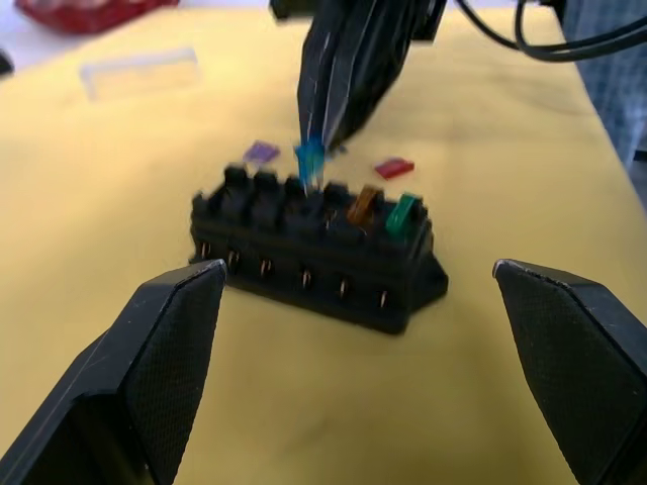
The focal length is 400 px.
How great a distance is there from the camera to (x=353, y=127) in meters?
0.144

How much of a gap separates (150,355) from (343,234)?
90 mm

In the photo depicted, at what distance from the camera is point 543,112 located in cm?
27.8

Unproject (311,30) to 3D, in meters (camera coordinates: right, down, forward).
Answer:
(-0.004, -0.079, 0.151)

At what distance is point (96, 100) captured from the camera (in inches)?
13.87

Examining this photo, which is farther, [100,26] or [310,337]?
[100,26]

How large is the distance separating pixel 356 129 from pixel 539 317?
91 millimetres

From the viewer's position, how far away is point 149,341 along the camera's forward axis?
63mm

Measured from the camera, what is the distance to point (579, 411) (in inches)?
2.69

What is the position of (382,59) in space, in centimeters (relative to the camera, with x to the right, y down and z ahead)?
(2.1, -6.4, 14.1)

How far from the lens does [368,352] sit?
0.482ft

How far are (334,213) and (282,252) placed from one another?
0.025m

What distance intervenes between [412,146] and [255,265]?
140 mm

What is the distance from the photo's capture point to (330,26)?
14.4 cm

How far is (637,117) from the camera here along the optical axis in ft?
3.278

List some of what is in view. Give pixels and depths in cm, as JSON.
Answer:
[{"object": "blue fuse", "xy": [308, 163], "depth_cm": 14.3}, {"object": "orange fuse", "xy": [362, 203], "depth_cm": 14.9}, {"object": "purple fuse", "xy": [261, 152], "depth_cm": 25.6}, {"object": "green fuse", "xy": [400, 214], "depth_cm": 14.3}, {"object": "fuse box", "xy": [314, 249], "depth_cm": 14.8}, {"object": "red fuse", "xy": [394, 169], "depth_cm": 22.8}]

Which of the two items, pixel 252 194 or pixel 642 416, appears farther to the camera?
pixel 252 194

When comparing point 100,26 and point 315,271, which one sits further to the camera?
point 100,26
